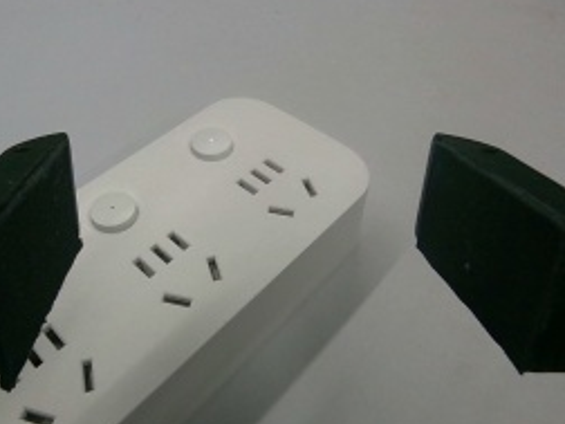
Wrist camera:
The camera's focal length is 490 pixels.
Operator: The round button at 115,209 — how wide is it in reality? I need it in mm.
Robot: roughly 15 millimetres
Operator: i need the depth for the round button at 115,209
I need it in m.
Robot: roughly 0.15 metres
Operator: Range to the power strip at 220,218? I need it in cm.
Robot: roughly 15 centimetres
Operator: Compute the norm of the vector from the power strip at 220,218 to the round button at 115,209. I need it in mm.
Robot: roughly 33 millimetres
